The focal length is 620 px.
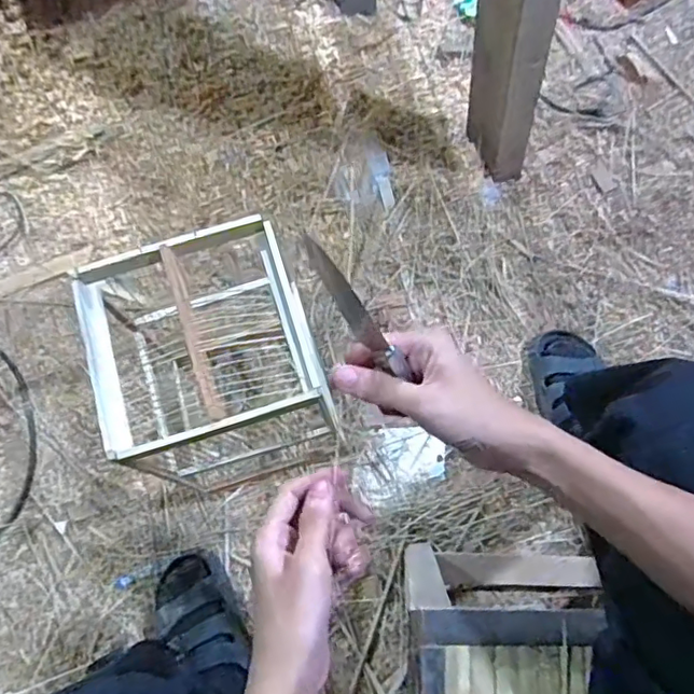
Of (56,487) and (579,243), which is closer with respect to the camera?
(56,487)

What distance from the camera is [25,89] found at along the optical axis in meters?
1.185

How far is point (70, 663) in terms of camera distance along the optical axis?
2.792 ft

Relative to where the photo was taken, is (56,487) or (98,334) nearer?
(98,334)

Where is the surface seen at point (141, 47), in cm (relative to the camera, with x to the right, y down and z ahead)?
(-36.9, -54.0, 120.1)

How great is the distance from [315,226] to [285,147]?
0.162m

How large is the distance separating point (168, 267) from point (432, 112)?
2.271 feet

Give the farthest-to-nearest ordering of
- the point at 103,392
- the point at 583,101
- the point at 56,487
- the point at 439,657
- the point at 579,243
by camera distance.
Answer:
the point at 583,101 → the point at 579,243 → the point at 56,487 → the point at 103,392 → the point at 439,657

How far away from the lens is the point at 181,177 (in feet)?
3.756

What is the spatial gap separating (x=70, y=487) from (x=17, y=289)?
0.369 m

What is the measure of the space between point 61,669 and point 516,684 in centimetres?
65.0

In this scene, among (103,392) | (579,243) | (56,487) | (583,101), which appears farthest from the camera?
(583,101)

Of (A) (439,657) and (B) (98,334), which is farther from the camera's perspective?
(B) (98,334)

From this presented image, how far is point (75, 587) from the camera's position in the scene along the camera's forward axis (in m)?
0.893

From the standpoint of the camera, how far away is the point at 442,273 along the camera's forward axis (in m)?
1.029

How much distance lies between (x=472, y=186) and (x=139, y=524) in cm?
76.0

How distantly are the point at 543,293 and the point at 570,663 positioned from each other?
0.650 metres

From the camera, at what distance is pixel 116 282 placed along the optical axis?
1.066 meters

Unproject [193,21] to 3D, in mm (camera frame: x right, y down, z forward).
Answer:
(-277, -593, 1206)

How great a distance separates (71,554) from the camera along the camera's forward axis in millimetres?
916

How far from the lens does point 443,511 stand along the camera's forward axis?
892 millimetres

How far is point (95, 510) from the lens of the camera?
0.942 m

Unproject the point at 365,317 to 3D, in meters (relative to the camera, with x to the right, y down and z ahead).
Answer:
(0.034, -0.045, 1.020)
